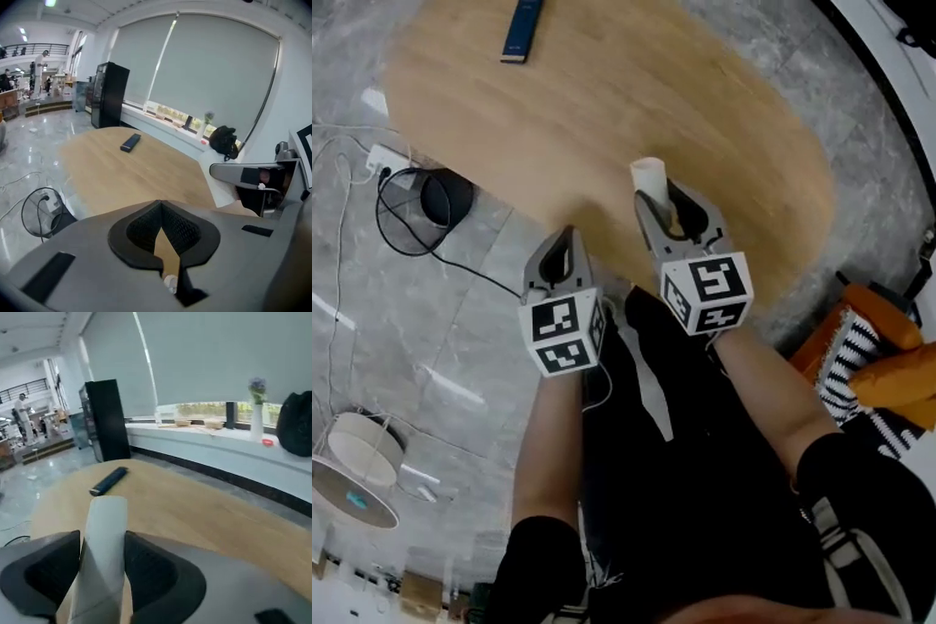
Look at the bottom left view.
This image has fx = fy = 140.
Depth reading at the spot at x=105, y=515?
around 95 mm

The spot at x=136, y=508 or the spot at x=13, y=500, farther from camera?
the spot at x=13, y=500

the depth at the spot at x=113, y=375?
around 1929 mm

